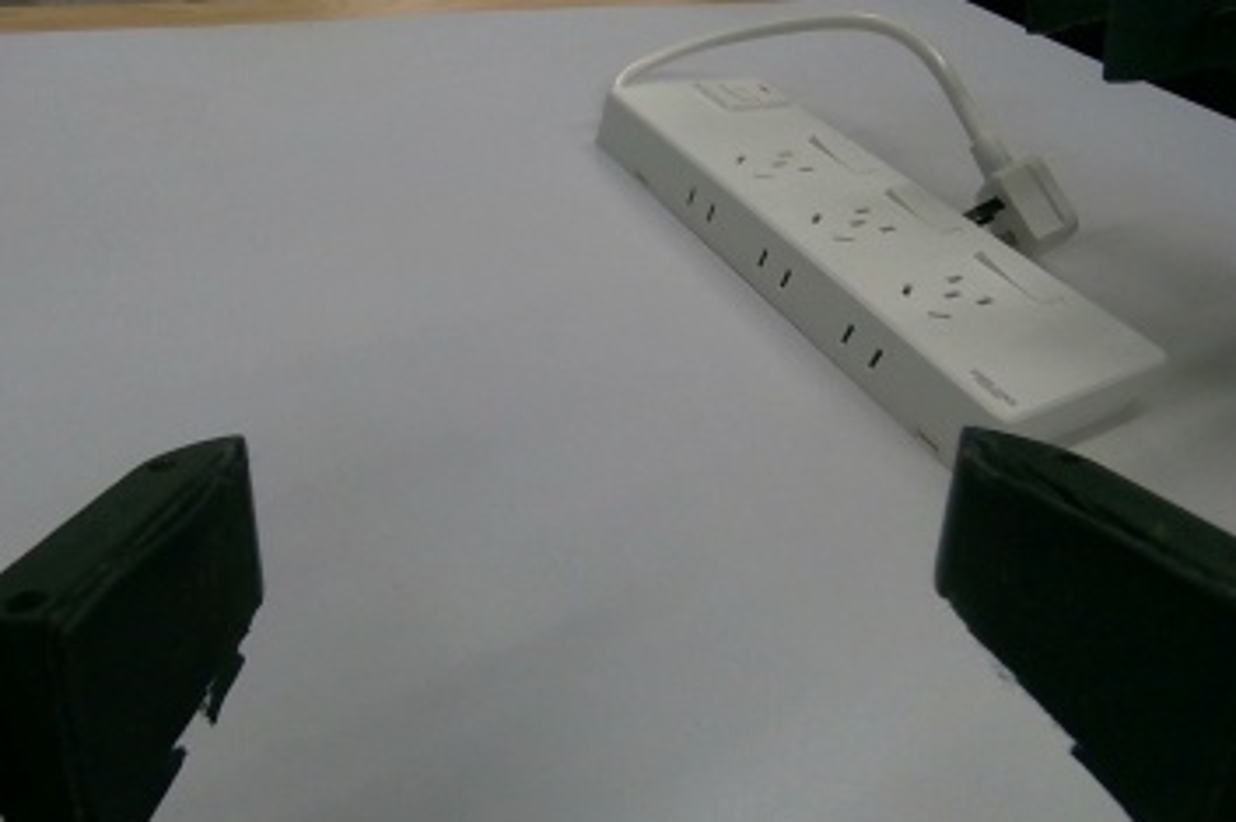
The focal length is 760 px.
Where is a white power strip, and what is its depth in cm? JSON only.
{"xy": [947, 323], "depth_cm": 23.4}
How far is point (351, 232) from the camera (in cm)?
26.7
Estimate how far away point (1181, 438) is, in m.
0.248
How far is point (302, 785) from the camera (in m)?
0.140
